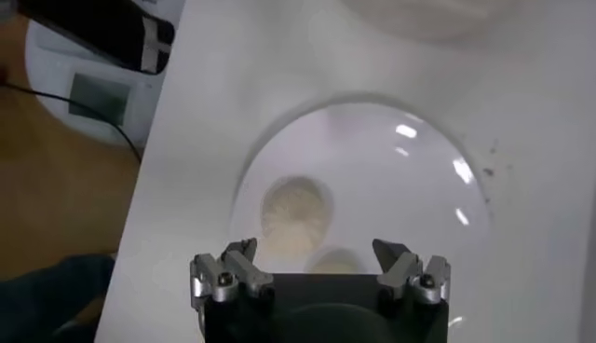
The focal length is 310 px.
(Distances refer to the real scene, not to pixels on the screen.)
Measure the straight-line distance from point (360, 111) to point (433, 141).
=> Point (433, 141) lies at a distance from point (360, 111) of about 10.0 centimeters.
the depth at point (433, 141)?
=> In this image, the depth of point (433, 141) is roughly 38.3 centimeters.
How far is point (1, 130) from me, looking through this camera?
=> Point (1, 130) is at a depth of 107.0 centimeters.
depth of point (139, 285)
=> Looking through the camera, point (139, 285) is about 37.3 centimeters away.
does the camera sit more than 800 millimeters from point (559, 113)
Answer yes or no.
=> No
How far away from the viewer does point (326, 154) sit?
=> Point (326, 154) is at a depth of 38.7 centimeters.
